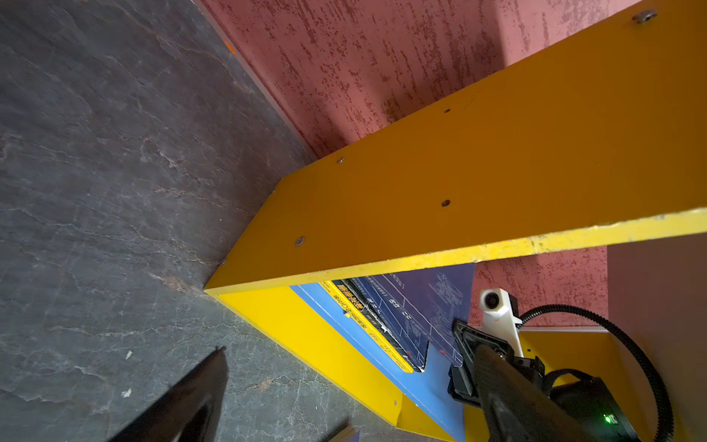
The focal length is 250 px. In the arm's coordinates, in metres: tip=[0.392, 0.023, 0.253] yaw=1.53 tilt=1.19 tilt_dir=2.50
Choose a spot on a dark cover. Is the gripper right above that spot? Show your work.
Dark cover: pixel (370, 313)
Where the gripper would land: (128, 348)
Gap right in the picture ≈ 0.132 m
Gap up in the picture ≈ 0.027 m
Picture right, in the arm's axes = (cos(yaw), sin(yaw)) = (cos(1.53), sin(1.53)) = (0.041, 0.999)
Picture up, in the arm's axes = (-sin(yaw), cos(yaw)) = (-0.999, 0.041)
Move = gap right × picture right + gap up × picture up = 0.132 × (0.041, 0.999) + 0.027 × (-0.999, 0.041) = (-0.022, 0.133) m
Target = tip + move = (0.392, 0.023) + (-0.022, 0.133) = (0.370, 0.156) m
Distance to move = √((-0.022)² + 0.133²) = 0.135 m
Lined up (within 0.02 m)? 0.135 ≥ 0.02, so no
